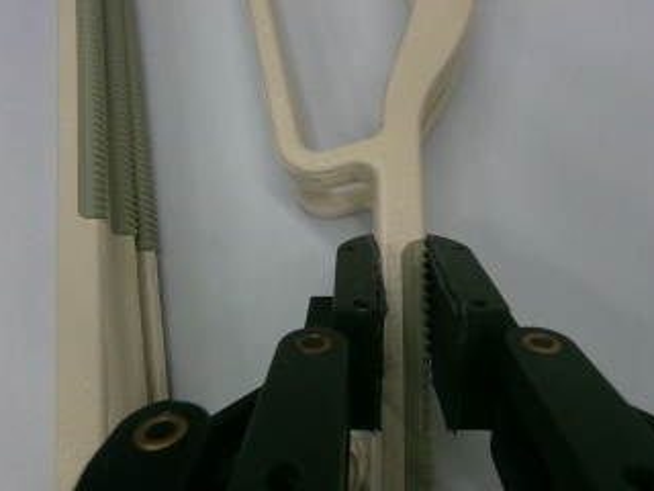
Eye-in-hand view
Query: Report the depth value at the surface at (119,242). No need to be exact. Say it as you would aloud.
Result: One hundred five millimetres
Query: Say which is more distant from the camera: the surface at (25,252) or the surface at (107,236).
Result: The surface at (25,252)
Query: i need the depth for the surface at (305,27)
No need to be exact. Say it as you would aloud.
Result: One hundred fifty-three millimetres
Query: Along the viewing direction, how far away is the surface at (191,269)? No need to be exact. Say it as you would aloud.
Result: One hundred fifteen millimetres
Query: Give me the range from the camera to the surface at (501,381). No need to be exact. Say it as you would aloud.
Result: Sixty-eight millimetres
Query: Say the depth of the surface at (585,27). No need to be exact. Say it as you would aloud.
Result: One hundred thirty-four millimetres
